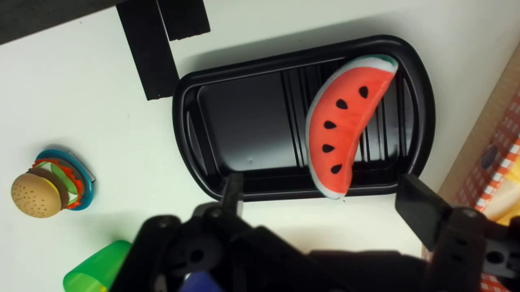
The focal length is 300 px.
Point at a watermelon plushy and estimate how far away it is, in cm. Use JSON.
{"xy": [337, 122], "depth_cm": 25.9}
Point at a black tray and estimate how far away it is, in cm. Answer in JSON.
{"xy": [243, 126], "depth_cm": 33.8}
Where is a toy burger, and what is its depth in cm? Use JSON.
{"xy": [44, 187], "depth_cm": 38.2}
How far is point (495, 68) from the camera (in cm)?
26.0
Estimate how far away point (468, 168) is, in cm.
25.3
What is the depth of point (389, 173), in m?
0.304
